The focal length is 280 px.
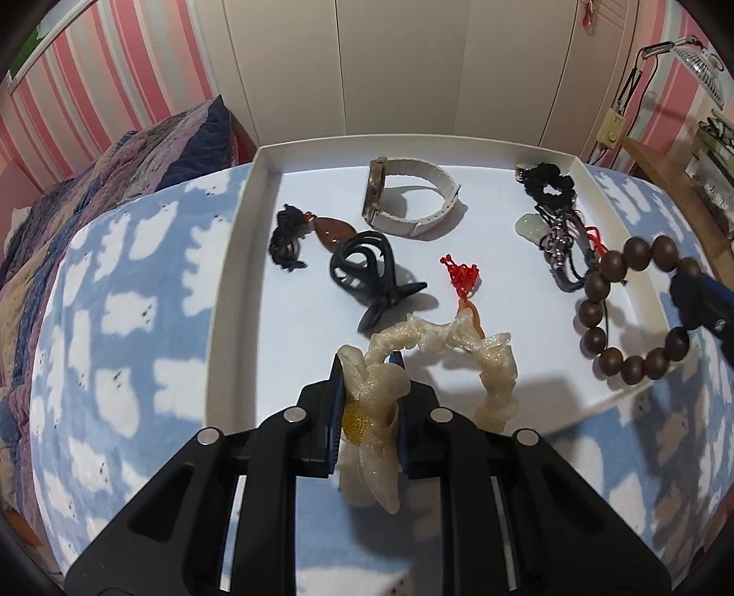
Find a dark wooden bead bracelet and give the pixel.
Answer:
[633,312]

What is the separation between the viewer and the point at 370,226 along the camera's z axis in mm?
206

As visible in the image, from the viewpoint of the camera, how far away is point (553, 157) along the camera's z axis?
225 millimetres

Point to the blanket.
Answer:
(115, 321)

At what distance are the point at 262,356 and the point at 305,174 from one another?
0.540ft

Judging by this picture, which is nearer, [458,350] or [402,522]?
[402,522]

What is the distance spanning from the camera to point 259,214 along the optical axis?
208 mm

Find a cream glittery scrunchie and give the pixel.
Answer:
(441, 353)

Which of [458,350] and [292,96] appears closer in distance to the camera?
[458,350]

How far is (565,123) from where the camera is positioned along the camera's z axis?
0.80 m

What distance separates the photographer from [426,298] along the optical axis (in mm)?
179

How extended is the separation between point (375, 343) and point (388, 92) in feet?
3.05

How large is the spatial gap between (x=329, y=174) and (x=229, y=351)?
17.3 centimetres

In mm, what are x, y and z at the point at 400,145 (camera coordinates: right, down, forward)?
(30, -130, 225)

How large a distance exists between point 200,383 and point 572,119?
139.2 cm

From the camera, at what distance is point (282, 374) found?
0.16 metres

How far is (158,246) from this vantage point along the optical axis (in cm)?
20.3

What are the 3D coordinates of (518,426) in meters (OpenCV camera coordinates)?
(0.091, 0.080, 0.138)

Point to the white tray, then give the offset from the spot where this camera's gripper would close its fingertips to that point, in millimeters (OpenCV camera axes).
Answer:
(230,284), offset (-83, -39, 28)

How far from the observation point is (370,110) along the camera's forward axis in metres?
0.81

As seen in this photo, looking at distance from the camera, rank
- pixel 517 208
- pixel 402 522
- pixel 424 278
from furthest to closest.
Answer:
pixel 517 208 > pixel 424 278 > pixel 402 522
